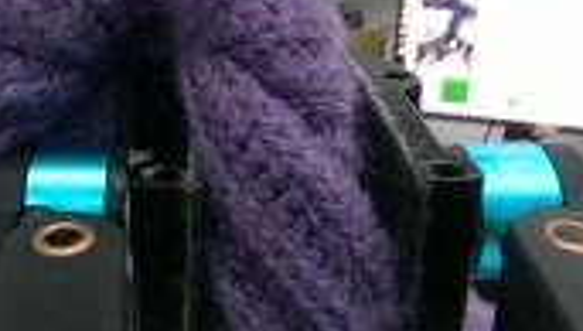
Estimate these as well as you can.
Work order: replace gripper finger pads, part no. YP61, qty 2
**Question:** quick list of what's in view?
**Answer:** purple knit fabric, black gripper parts, shiny blue cylinders, a bright screen or panel

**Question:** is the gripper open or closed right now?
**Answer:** partly open, with fabric between the jaws

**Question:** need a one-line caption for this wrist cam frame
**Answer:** A black robot gripper with a chunky purple knit item between its jaws.

**Question:** How much depth separates the spot at pixel x=28, y=284 from the spot at pixel x=427, y=329?
**Answer:** 2.2 centimetres

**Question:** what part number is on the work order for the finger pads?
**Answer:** YP61

